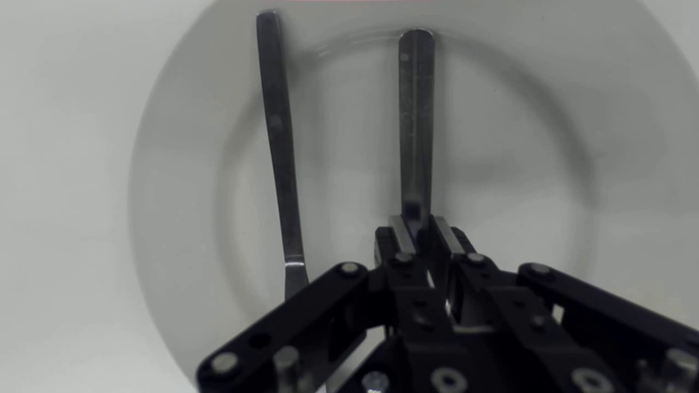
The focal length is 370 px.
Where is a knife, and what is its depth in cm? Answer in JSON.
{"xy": [282, 136], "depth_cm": 17.0}
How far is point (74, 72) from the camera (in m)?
0.215
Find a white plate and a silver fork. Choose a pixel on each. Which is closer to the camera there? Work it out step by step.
White plate: at (180, 218), depth: about 18.8 cm
Silver fork: at (416, 120), depth: about 16.6 cm
Depths: 16.6 < 18.8
Closer: silver fork
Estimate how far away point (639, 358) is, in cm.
9.3
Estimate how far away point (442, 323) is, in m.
0.087
